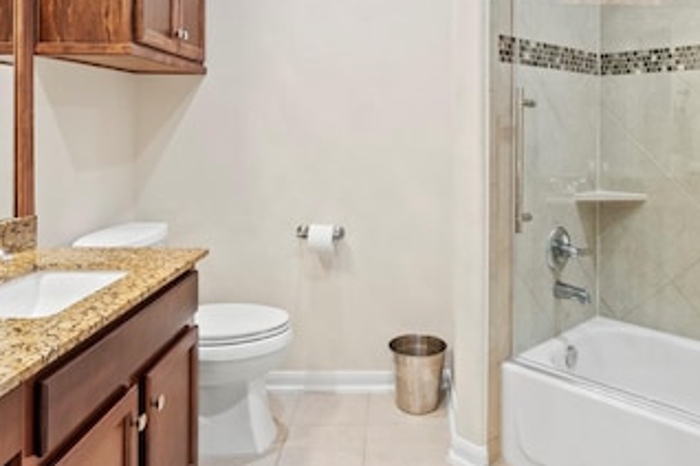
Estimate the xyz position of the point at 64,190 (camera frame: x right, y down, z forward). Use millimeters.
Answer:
(-1042, -177, 2220)

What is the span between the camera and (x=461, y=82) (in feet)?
6.82

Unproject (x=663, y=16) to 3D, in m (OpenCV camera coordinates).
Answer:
(1.25, -0.86, 2.11)

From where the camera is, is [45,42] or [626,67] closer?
[45,42]

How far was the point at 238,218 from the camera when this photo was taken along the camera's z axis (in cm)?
282

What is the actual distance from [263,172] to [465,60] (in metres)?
1.15

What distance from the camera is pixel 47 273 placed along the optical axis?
1719 millimetres

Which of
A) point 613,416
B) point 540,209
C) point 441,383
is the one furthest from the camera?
point 441,383

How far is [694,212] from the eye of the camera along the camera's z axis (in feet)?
7.27

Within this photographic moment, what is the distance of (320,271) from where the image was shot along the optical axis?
2.85m

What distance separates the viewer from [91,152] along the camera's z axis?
2376 millimetres

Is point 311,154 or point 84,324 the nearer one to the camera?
point 84,324

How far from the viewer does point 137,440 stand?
1564 mm

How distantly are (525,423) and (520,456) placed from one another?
132 millimetres

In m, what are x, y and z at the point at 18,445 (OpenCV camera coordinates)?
(-0.55, 0.35, 1.10)

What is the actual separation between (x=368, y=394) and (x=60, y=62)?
194cm

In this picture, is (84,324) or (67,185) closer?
(84,324)

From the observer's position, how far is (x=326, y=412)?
273cm

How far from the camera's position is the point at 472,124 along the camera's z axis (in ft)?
6.80

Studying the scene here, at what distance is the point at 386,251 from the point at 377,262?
0.07m

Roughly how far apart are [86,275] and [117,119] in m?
1.12

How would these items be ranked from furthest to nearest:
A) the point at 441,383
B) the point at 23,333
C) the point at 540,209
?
the point at 441,383 > the point at 540,209 > the point at 23,333

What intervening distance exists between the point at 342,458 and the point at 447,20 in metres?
1.90
